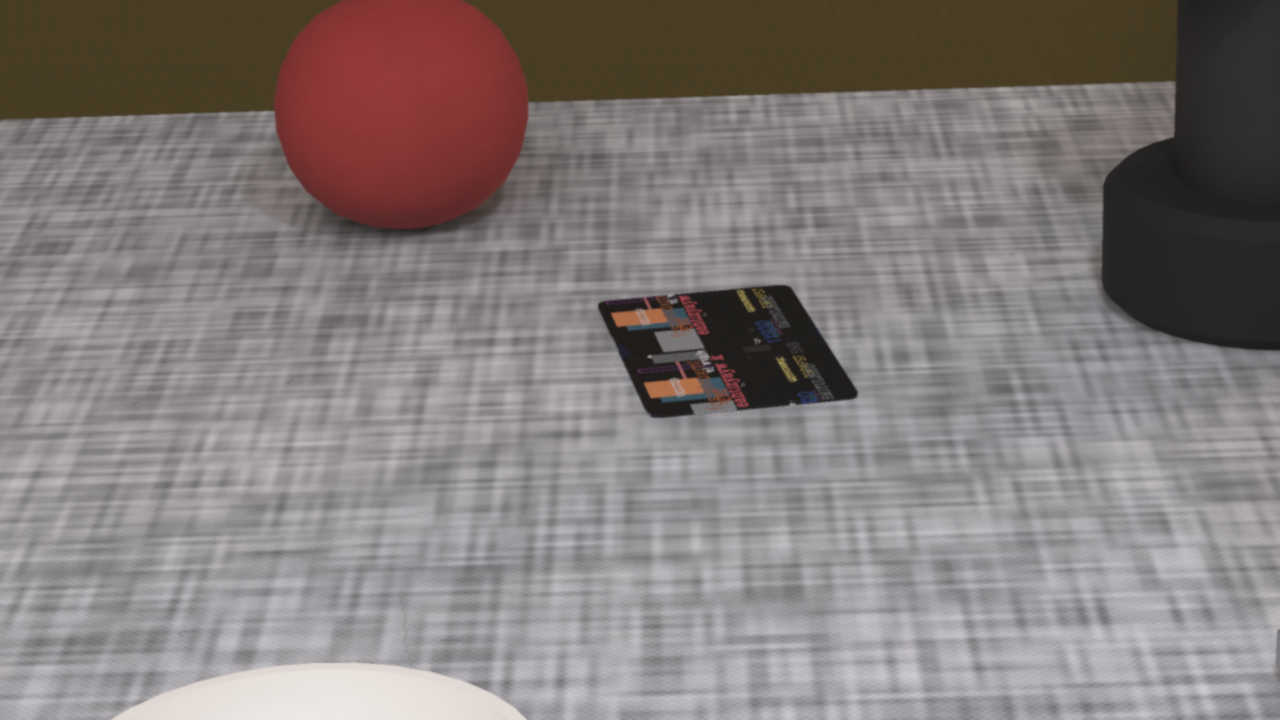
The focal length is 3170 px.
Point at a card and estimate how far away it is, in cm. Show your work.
Location: (724, 351)
Endpoints: (622, 360), (825, 341)
Span in the image = √((825 − 622)² + (360 − 341)²) = 204 px
True span ≈ 5.4 cm
Distance = focal length × true span / span in the image = 3170 × 5.4 / 204 = 83.9 cm
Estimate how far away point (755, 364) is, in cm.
82.1
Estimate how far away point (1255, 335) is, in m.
0.815
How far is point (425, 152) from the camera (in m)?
0.900
